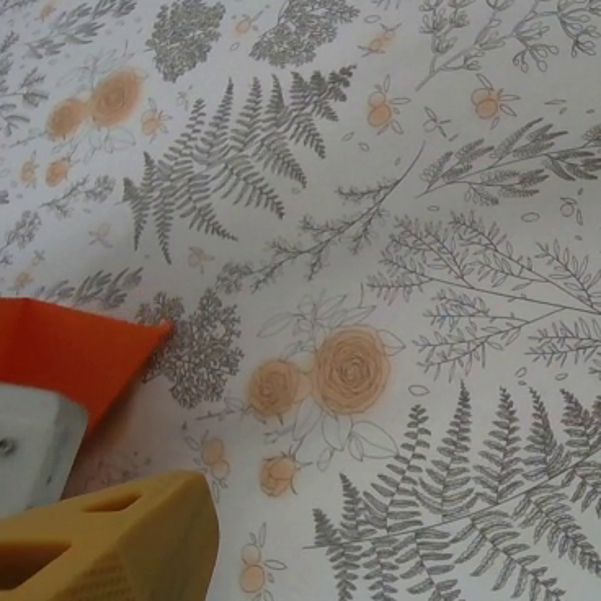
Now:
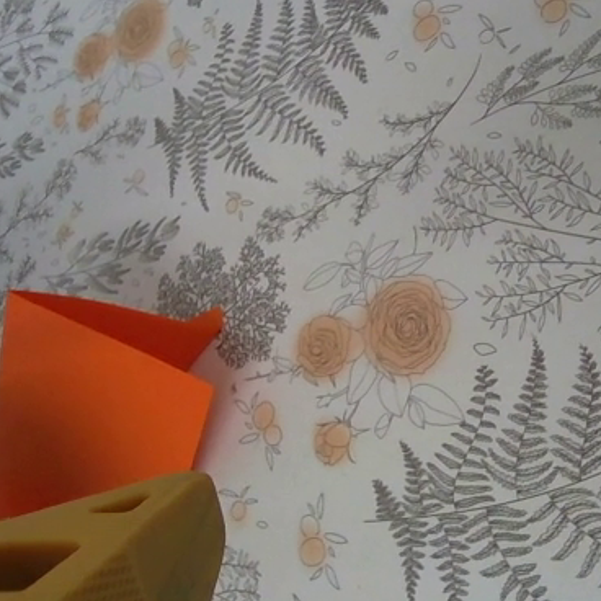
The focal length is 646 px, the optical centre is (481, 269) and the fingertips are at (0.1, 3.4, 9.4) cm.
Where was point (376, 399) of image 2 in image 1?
[320, 435]
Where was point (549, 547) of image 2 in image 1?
[469, 564]
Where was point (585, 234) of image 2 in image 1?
[507, 293]
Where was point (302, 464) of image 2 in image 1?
[247, 496]
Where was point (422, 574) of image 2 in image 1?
[354, 594]
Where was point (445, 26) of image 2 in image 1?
[395, 115]
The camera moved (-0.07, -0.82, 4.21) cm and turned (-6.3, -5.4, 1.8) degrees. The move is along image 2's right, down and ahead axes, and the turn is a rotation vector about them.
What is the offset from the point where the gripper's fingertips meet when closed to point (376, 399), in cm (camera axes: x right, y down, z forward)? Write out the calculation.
Match in image 1: (320, 435)
Lens distortion: small
With the camera's turn undone = (320, 435) rotated by (6.3, 5.4, -1.8) degrees = (390, 363)
Parallax in y = 363 − 399 = -36 px
Pixels from centre = 363 − 269 = 94 px
Depth = (focal length × move down − pixels from centre × move ahead) ÷ parallax = (646 × (-0.82) − 94 × 4.21) ÷ (-36) = (-529.72 − 395.74) ÷ (-36) = -925.46 ÷ (-36) = 25.7 cm
Right of the camera = (x − centre x) × depth ÷ focal length = (376 − 481) × 25.7 ÷ 646 = -4.2 cm
Down from the camera = (y − centre y) × depth ÷ focal length = (399 − 269) × 25.7 ÷ 646 = 5.2 cm
Offset = (right, down, depth) − fingertips = (-4.2, 5.2, 25.7) − (0.1, 3.4, 9.4) = (-4.3, 1.8, 16.3) cm
Would the fingertips close on that exact spot? no
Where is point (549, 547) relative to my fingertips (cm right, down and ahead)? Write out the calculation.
Match in image 1: (469, 564)
Lens distortion: small
With the camera's turn undone = (469, 564) rotated by (6.3, 5.4, -1.8) degrees = (537, 482)
Parallax in y = 482 − 547 = -65 px
Pixels from centre = 482 − 269 = 213 px
Depth = (focal length × move down − pixels from centre × move ahead) ÷ parallax = (646 × (-0.82) − 213 × 4.21) ÷ (-65) = (-529.72 − 896.73) ÷ (-65) = -1426.45 ÷ (-65) = 21.9 cm
Right of the camera = (x − centre x) × depth ÷ focal length = (549 − 481) × 21.9 ÷ 646 = 2.3 cm
Down from the camera = (y − centre y) × depth ÷ focal length = (547 − 269) × 21.9 ÷ 646 = 9.4 cm
Offset = (right, down, depth) − fingertips = (2.3, 9.4, 21.9) − (0.1, 3.4, 9.4) = (2.2, 6.0, 12.5) cm
Would the fingertips close on that exact spot? no
